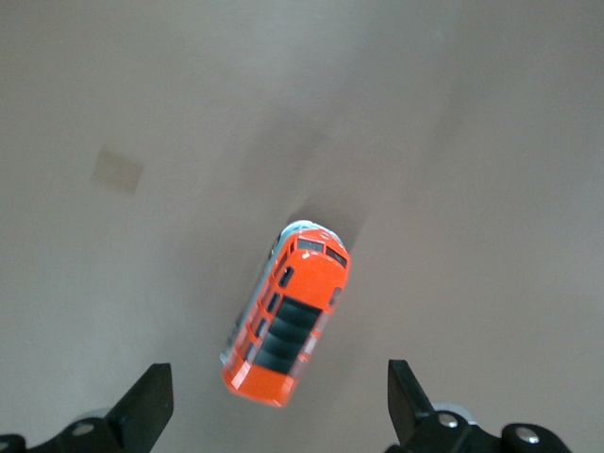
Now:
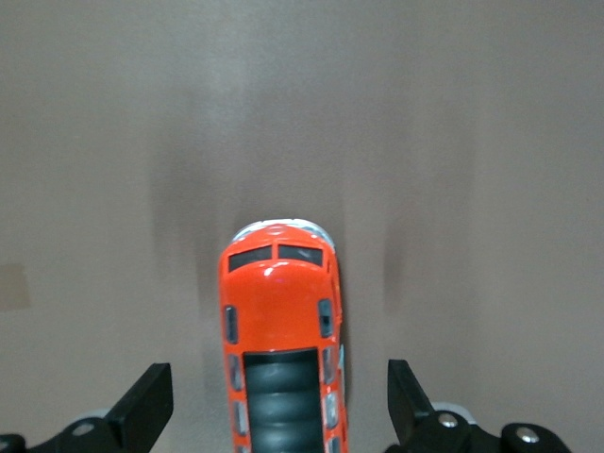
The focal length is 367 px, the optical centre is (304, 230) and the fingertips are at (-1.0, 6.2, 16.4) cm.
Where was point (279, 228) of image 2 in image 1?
[326, 235]
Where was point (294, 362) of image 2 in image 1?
[306, 311]
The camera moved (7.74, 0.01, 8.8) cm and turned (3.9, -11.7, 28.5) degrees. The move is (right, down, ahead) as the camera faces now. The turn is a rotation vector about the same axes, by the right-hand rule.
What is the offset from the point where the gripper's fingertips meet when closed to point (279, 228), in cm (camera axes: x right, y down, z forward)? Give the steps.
Match in image 1: (326, 235)
Lens distortion: small
With the camera's turn undone = (326, 235) rotated by (-3.9, 11.7, -28.5) degrees = (406, 229)
Shift in x = 406 − 279 = 127 px
Pixels from centre = 406 − 304 = 102 px
Depth = (focal length × move right − pixels from centre × move ahead) ÷ shift = (367 × 7.74 − 102 × 8.8) ÷ 127 = (2840.58 − 897.6) ÷ 127 = 1942.98 ÷ 127 = 15.3 cm
Right of the camera = (x − centre x) × depth ÷ focal length = (279 − 304) × 15.3 ÷ 367 = -1.0 cm
Down from the camera = (y − centre y) × depth ÷ focal length = (228 − 230) × 15.3 ÷ 367 = -0.1 cm
Offset = (right, down, depth) − fingertips = (-1.0, -0.1, 15.3) − (-1.0, 6.2, 16.4) = (0.0, -6.3, -1.1) cm
Is that point where the fingertips would close? no
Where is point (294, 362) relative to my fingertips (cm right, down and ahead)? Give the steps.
Match in image 1: (306, 311)
Lens distortion: small
With the camera's turn undone = (306, 311) rotated by (-3.9, 11.7, -28.5) degrees = (427, 310)
Shift in x = 427 − 294 = 133 px
Pixels from centre = 427 − 304 = 123 px
Depth = (focal length × move right − pixels from centre × move ahead) ÷ shift = (367 × 7.74 − 123 × 8.8) ÷ 133 = (2840.58 − 1082.4) ÷ 133 = 1758.18 ÷ 133 = 13.2 cm
Right of the camera = (x − centre x) × depth ÷ focal length = (294 − 304) × 13.2 ÷ 367 = -0.4 cm
Down from the camera = (y − centre y) × depth ÷ focal length = (362 − 230) × 13.2 ÷ 367 = 4.7 cm
Offset = (right, down, depth) − fingertips = (-0.4, 4.7, 13.2) − (-1.0, 6.2, 16.4) = (0.6, -1.5, -3.2) cm
Is that point where the fingertips would close? maybe
